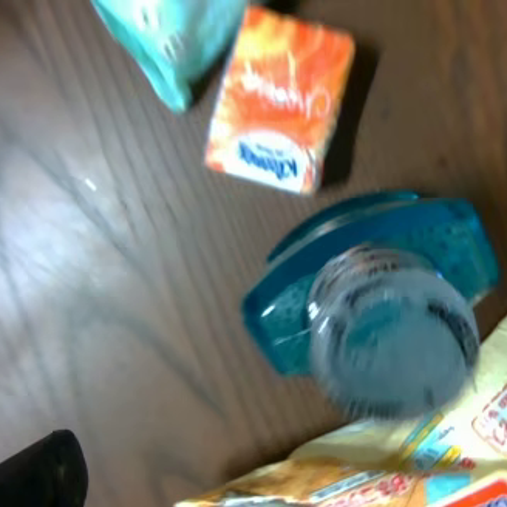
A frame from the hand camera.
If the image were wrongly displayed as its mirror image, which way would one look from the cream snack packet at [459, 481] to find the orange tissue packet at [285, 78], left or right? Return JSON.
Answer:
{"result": "right"}
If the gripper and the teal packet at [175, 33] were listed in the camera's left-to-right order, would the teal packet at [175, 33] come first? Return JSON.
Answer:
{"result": "yes"}
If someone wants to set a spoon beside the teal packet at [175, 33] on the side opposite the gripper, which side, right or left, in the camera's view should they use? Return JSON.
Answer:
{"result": "left"}
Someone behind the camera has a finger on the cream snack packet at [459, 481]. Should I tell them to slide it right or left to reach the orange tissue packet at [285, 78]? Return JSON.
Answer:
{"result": "left"}
